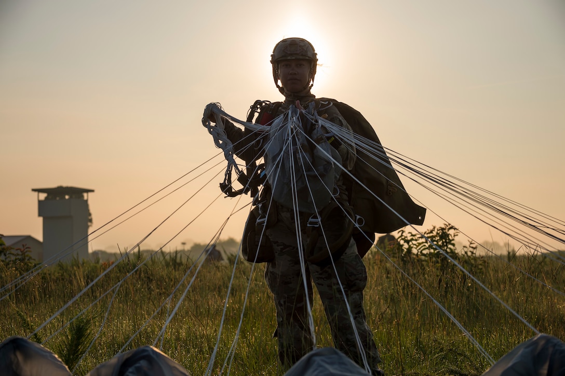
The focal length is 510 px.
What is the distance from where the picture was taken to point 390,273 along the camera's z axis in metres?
5.80

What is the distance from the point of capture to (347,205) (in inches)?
114

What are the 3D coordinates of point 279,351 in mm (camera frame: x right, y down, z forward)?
(-20, 971, 3031)

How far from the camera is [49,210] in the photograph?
47.1m

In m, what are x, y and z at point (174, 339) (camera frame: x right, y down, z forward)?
(-0.84, 1.19, 4.00)

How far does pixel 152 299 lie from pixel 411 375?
2.98 m

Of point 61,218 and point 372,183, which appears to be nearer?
point 372,183

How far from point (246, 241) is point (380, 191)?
886 mm

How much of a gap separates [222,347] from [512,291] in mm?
2785

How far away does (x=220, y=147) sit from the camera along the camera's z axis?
296 centimetres

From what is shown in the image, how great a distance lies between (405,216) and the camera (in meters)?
3.27

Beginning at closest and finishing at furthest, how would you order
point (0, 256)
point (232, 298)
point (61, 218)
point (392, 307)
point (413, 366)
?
1. point (413, 366)
2. point (392, 307)
3. point (232, 298)
4. point (0, 256)
5. point (61, 218)

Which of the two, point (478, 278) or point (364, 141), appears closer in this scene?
point (364, 141)

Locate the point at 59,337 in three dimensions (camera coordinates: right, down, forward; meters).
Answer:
(-1.75, 1.18, 4.02)

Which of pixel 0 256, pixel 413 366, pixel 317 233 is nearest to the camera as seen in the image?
pixel 317 233

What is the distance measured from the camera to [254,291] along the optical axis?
5.13m

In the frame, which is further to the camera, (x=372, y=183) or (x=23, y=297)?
(x=23, y=297)

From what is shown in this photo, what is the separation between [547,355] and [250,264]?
5998 mm

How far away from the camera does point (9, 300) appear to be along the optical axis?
531cm

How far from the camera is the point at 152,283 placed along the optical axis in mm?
5449

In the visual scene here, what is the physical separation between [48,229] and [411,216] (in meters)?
48.5

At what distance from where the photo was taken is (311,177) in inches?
110

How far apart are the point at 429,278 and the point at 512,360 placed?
405cm
